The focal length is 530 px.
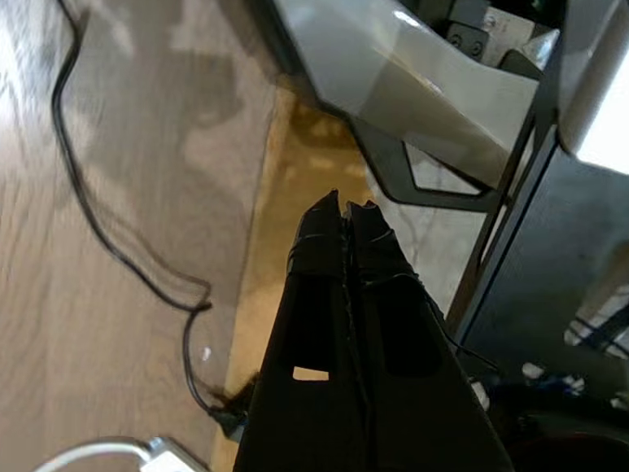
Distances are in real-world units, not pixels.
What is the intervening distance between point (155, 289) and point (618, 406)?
1.746ft

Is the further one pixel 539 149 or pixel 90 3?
pixel 90 3

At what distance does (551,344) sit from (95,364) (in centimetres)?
59.0

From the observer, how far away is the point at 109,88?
1.759 ft

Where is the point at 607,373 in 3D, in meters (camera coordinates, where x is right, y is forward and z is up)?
(0.136, 0.253, -0.064)

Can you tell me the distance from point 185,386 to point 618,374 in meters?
0.620

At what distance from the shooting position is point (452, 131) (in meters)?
0.453

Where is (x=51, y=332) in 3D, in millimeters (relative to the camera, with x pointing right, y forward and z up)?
(-316, 629, -116)

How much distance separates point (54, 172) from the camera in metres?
0.548

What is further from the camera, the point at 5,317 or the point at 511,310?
the point at 5,317

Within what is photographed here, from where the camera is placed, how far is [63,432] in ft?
2.299

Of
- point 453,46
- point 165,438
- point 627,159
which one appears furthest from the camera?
point 165,438

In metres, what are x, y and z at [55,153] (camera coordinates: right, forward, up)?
(-0.267, 0.541, 0.086)

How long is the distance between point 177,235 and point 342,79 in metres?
0.327

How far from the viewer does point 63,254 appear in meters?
0.592

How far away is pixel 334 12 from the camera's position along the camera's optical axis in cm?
36.4

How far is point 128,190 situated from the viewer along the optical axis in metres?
0.592

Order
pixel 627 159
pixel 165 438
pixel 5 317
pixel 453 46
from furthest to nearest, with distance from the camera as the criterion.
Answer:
1. pixel 165 438
2. pixel 5 317
3. pixel 453 46
4. pixel 627 159

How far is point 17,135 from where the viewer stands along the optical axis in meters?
0.518

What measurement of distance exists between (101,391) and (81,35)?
1.470ft

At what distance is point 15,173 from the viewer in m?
0.533

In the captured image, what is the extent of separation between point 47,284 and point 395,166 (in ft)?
1.360

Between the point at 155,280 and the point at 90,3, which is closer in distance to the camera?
the point at 90,3
